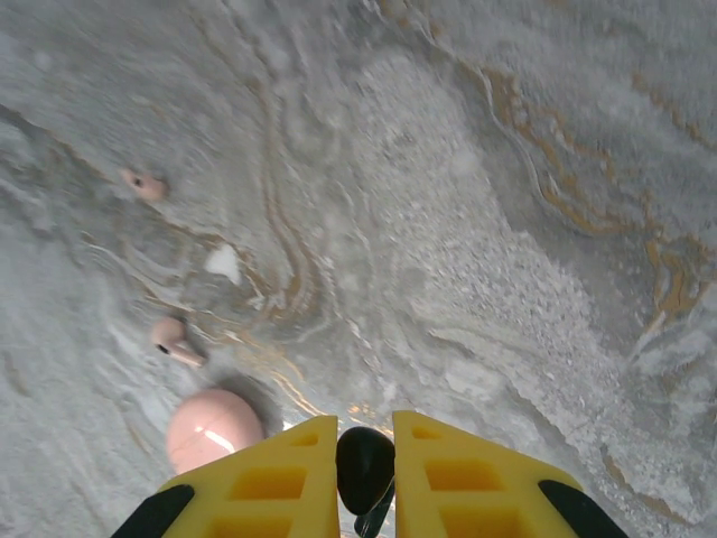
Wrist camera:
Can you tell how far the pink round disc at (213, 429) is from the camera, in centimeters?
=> 20.2
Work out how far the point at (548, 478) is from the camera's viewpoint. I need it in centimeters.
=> 6.3
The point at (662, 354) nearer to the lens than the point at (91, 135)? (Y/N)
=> Y
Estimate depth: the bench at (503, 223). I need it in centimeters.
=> 18.3
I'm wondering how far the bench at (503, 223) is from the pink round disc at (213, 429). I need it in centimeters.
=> 15.9
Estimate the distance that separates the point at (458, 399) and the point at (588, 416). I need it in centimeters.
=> 5.1
